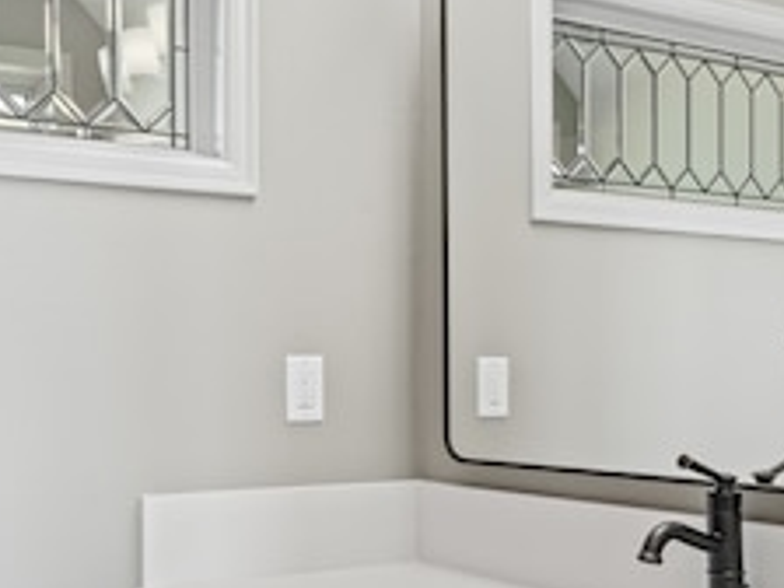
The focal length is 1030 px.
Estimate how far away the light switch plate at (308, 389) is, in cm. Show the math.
Edge pixels: (305, 353), (305, 424)
True span ≈ 13.5 cm
Apparent span = 424 − 353 = 71 px
Distance from the camera = focal length × true span ÷ apparent span = 1030 × 13.5 ÷ 71 = 195.8 cm
